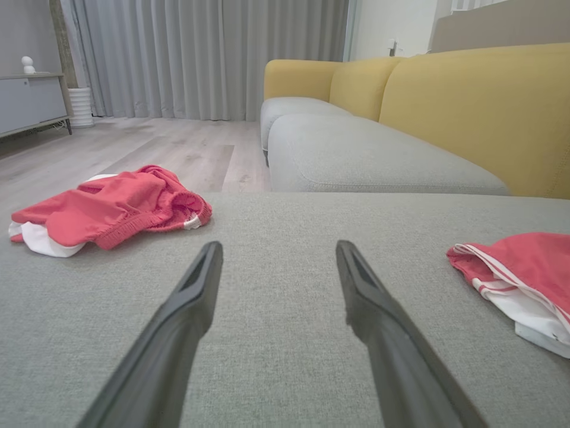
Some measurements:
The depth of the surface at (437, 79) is 1.150 meters.
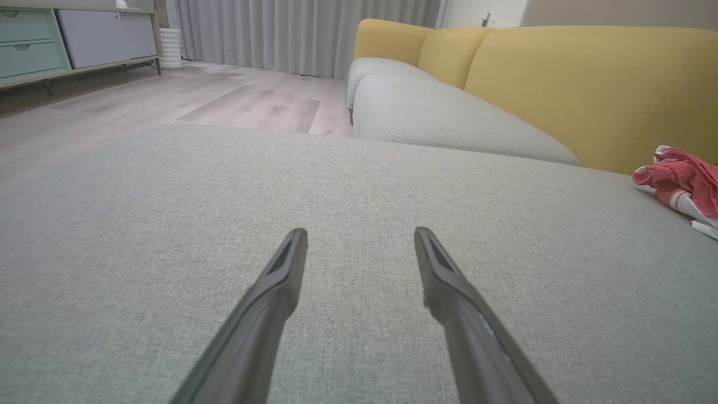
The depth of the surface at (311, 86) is 2.799 meters.
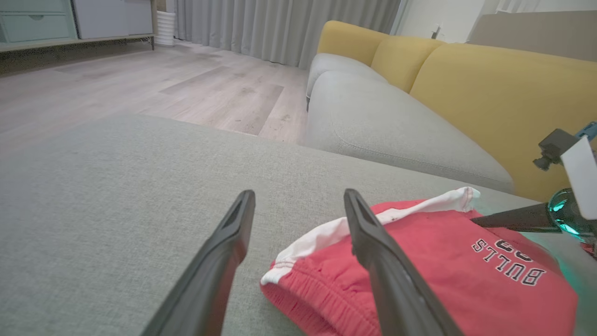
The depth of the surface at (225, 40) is 3.237 meters.
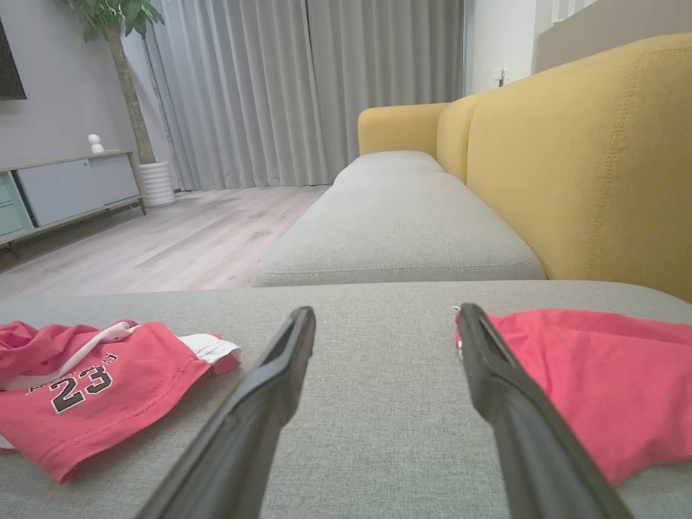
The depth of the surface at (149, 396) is 0.258 meters.
